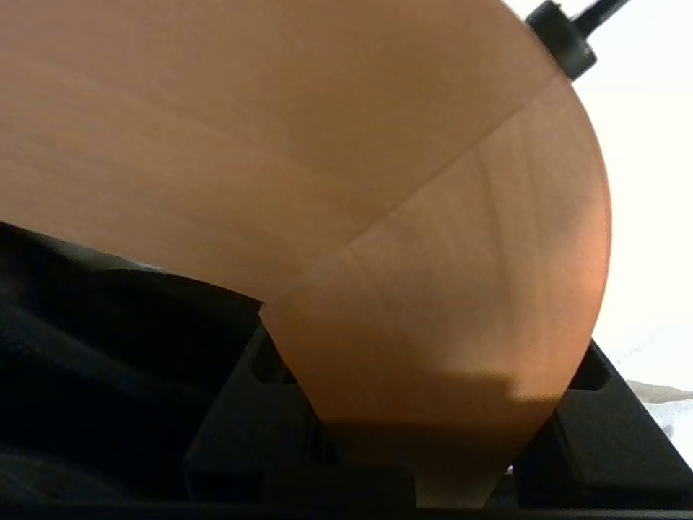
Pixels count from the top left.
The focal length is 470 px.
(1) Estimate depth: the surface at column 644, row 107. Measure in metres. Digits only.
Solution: 0.138
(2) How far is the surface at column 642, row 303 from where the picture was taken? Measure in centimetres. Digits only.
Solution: 17.4
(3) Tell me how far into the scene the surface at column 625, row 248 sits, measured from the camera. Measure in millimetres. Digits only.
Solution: 163
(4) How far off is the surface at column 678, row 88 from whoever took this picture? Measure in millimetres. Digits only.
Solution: 136
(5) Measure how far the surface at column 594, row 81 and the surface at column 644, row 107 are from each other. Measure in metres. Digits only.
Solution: 0.018
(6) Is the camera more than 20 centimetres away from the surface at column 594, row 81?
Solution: Nope.
